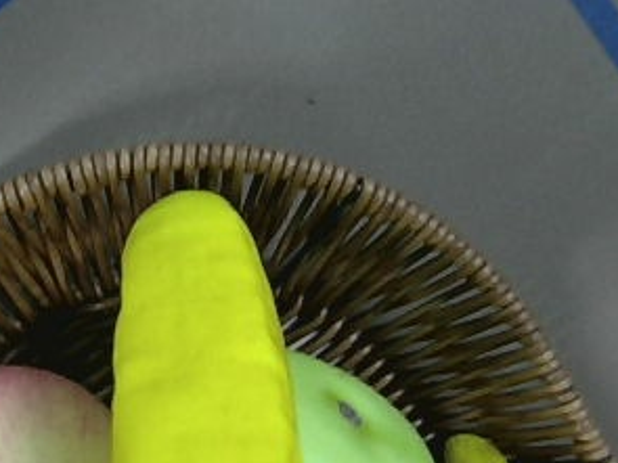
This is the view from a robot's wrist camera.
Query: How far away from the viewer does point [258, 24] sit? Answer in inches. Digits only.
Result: 11.0
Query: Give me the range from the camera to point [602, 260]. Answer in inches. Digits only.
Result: 12.3
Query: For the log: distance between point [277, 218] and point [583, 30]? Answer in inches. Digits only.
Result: 4.4
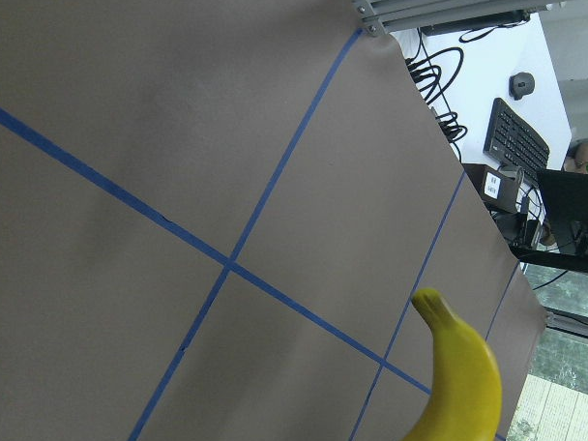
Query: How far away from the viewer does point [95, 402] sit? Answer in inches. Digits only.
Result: 16.6
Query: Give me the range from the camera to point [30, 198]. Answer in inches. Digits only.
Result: 14.2
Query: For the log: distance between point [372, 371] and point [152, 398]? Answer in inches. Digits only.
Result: 15.8
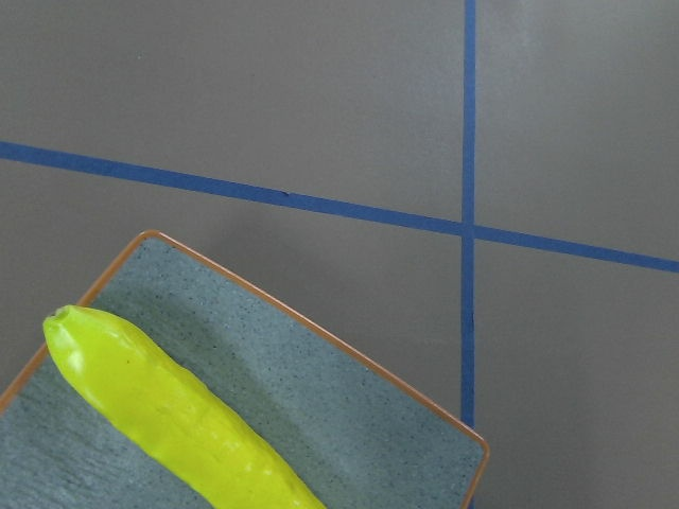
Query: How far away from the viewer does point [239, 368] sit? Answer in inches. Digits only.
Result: 9.5
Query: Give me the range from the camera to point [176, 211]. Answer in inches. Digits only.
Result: 11.7
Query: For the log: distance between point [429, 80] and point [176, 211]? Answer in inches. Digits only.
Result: 8.4
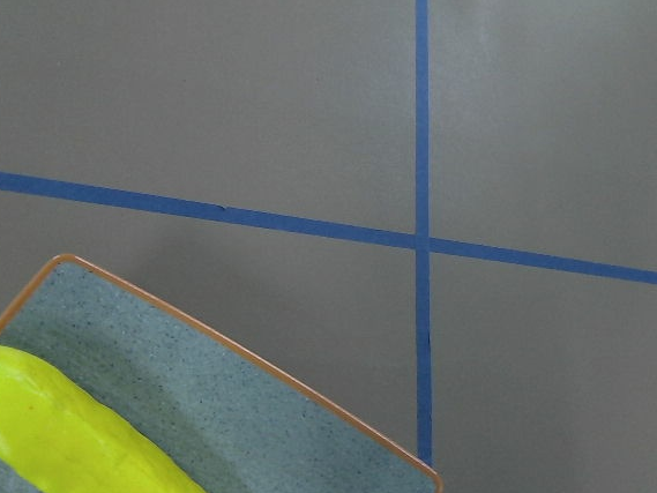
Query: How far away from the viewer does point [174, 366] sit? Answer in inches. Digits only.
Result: 9.4
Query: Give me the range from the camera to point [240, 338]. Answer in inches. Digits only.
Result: 12.0
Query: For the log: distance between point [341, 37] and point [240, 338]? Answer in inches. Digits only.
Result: 8.7
